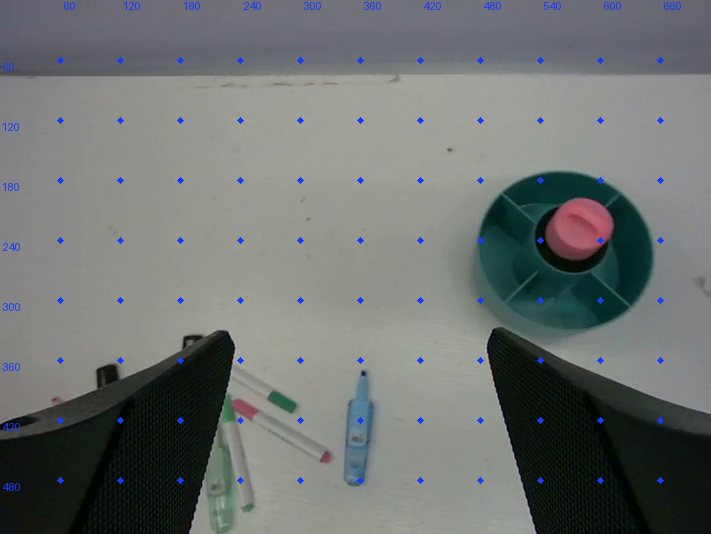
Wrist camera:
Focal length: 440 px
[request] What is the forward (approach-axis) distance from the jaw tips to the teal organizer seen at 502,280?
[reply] 0.182 m.
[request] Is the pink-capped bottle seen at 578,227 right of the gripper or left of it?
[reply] Right.
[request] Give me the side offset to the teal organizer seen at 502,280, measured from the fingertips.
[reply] Right by 0.134 m.
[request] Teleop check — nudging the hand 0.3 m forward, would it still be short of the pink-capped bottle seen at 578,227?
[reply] No.
